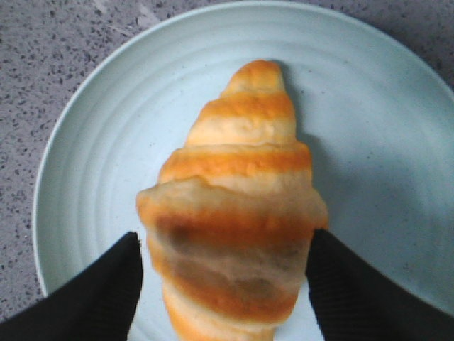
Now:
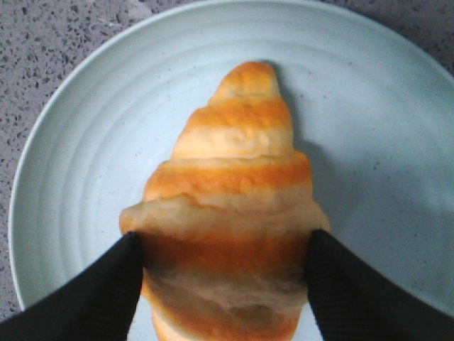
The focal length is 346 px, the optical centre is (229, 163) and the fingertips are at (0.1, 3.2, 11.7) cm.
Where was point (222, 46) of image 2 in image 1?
[232, 46]
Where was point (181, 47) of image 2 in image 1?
[195, 46]
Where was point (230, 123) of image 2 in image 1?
[239, 113]
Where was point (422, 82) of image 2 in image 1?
[409, 79]
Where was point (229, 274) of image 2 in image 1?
[234, 248]
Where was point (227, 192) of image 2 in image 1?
[235, 174]
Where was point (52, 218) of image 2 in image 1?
[71, 203]
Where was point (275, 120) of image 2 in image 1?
[280, 112]
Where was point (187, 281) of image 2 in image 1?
[197, 254]
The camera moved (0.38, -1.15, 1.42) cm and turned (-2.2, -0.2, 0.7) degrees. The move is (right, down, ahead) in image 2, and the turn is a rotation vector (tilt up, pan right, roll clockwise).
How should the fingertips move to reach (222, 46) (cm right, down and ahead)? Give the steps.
Match in image 1: (232, 46)
Lens distortion: small
Without the rotation = (232, 46) rotated by (2.2, 0.2, -0.7) degrees = (232, 31)
Parallax in y = 31 - 46 = -15 px
Pixels from centre = 31 - 163 = -132 px
Depth = (focal length * move down - pixels from centre * move ahead) / parallax = (346 * (-1.15) - (-132) * 1.42) / (-15) = (-397.9 - (-187.44)) / (-15) = -210.46 / (-15) = 14.0 cm
Right of the camera = (x - centre x) * depth / focal length = (222 - 229) * 14.0 / 346 = -0.3 cm
Down from the camera = (y - centre y) * depth / focal length = (46 - 163) * 14.0 / 346 = -4.7 cm
From the fingertips = (right, down, depth) - fingertips = (-0.3, -4.7, 14.0) - (0.1, 3.2, 11.7) = (-0.4, -7.9, 2.3) cm
Between the fingers? no
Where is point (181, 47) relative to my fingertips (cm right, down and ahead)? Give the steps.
Match in image 1: (195, 46)
Lens distortion: small
Without the rotation = (195, 46) rotated by (2.2, 0.2, -0.7) degrees = (194, 31)
Parallax in y = 31 - 47 = -16 px
Pixels from centre = 31 - 163 = -132 px
Depth = (focal length * move down - pixels from centre * move ahead) / parallax = (346 * (-1.15) - (-132) * 1.42) / (-16) = (-397.9 - (-187.44)) / (-16) = -210.46 / (-16) = 13.2 cm
Right of the camera = (x - centre x) * depth / focal length = (181 - 229) * 13.2 / 346 = -1.8 cm
Down from the camera = (y - centre y) * depth / focal length = (47 - 163) * 13.2 / 346 = -4.4 cm
From the fingertips = (right, down, depth) - fingertips = (-1.8, -4.4, 13.2) - (0.1, 3.2, 11.7) = (-1.9, -7.6, 1.5) cm
Between the fingers? no
